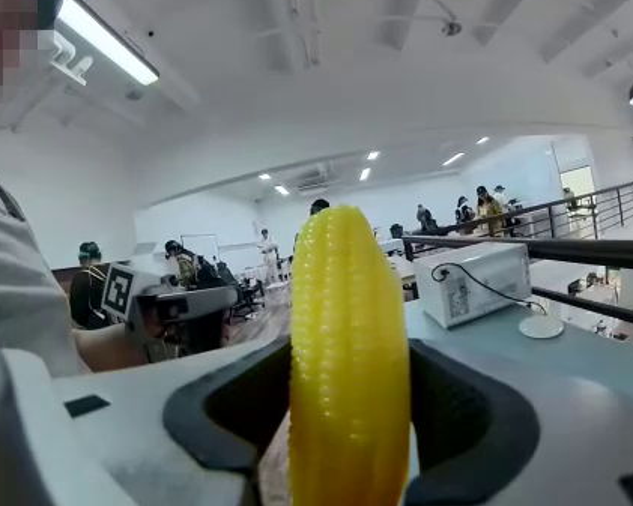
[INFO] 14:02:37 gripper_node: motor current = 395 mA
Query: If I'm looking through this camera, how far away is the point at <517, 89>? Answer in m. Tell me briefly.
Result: 2.12 m or so.
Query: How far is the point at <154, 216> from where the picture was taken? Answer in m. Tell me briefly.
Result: About 2.98 m.
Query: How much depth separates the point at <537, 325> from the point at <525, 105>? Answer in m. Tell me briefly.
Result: by 1.60 m
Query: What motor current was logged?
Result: The logged motor current was 395 mA.
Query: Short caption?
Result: Gripper holding corn in a busy workspace
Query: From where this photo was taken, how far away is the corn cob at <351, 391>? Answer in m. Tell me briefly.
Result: 0.08 m from the camera.
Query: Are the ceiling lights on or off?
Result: The ceiling lights are on.
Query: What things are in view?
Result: Corn cob, gripper jaws, white box, cable, white disc, railing, people, ceiling lights
